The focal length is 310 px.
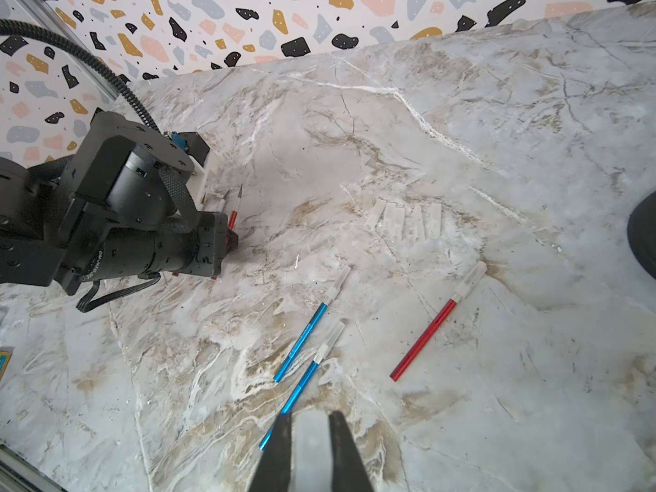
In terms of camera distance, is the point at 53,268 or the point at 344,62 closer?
the point at 53,268

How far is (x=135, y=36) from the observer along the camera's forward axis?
65.8 centimetres

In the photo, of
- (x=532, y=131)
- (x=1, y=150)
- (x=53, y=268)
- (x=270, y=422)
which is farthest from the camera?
(x=1, y=150)

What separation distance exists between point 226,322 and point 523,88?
471 millimetres

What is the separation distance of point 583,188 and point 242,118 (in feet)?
1.65

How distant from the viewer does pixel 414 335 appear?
0.31 meters

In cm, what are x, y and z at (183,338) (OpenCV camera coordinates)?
(-18.7, 11.1, 38.4)

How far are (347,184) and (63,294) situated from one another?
493 millimetres

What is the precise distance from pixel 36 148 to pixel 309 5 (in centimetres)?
65.3

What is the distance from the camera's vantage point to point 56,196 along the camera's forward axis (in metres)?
0.22

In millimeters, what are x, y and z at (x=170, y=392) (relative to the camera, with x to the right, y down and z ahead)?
(-189, 165, 356)

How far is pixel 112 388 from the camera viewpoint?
0.38 meters

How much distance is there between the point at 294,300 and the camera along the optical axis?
1.201ft

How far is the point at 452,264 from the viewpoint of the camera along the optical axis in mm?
336

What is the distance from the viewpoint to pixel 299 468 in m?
0.07

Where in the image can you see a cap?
(307,451)

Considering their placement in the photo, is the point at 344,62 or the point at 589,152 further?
the point at 344,62

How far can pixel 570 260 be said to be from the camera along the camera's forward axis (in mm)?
308
